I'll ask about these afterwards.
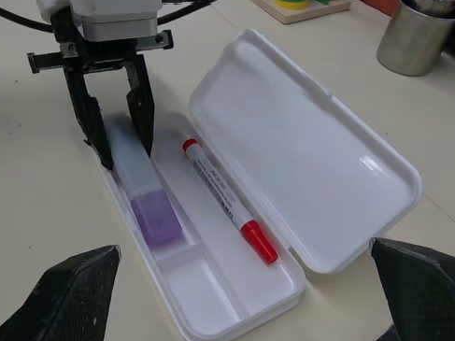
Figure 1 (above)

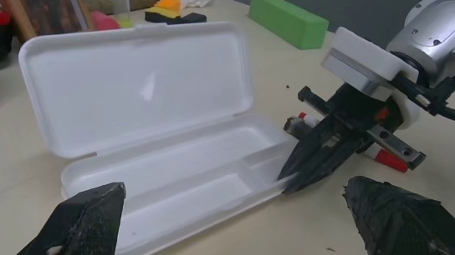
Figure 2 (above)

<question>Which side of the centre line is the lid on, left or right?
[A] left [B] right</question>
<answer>A</answer>
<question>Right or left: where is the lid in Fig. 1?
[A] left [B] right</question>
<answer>B</answer>
